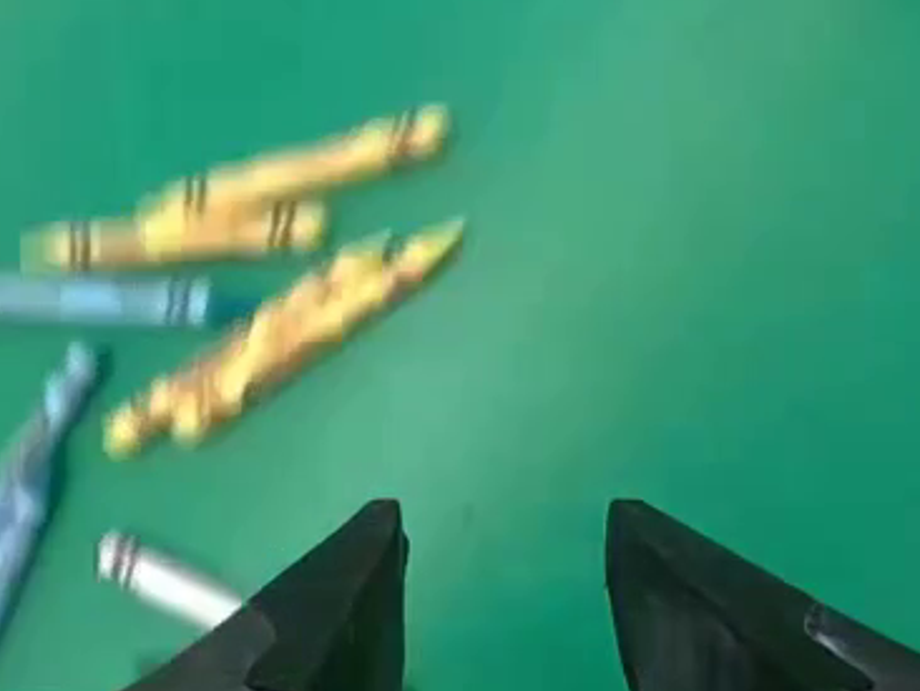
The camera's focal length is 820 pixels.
the paper-wrapped yellow crayon located at (307,317) width across (meters):
0.02
the paper-wrapped yellow crayon located at (307,317) z-depth (meters):
0.22
